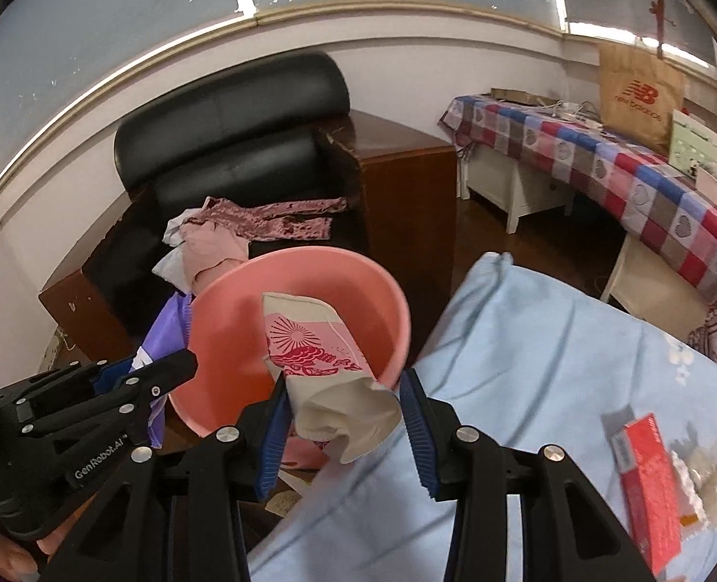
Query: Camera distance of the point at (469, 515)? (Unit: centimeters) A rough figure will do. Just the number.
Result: 5
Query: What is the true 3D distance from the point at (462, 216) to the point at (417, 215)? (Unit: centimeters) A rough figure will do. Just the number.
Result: 89
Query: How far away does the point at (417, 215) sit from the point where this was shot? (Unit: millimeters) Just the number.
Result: 532
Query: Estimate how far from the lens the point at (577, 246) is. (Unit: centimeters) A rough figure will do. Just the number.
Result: 105
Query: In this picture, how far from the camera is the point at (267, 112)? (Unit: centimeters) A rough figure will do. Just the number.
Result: 77
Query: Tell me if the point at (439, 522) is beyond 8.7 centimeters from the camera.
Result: yep
